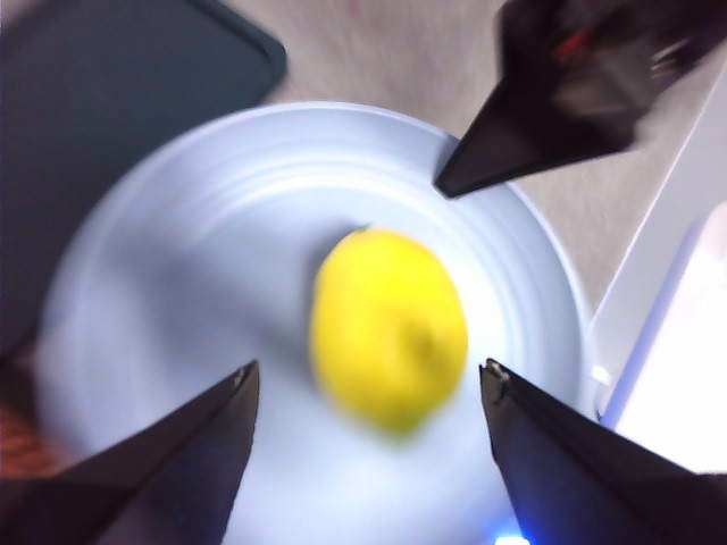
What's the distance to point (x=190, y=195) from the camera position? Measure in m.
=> In camera coordinates, point (x=190, y=195) has a depth of 0.215 m.
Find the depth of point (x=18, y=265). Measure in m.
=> From where the picture was taken, point (x=18, y=265) is about 0.291 m away.
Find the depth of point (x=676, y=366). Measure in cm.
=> The z-distance from the camera to point (x=676, y=366) is 31.6 cm.
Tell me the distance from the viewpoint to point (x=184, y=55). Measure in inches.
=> From the viewpoint of this photo, point (x=184, y=55) is 13.7 in away.
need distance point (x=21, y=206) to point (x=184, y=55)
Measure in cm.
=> Straight-line distance, point (x=21, y=206) to point (x=184, y=55): 14.1 cm.
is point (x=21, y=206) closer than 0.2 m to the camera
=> No
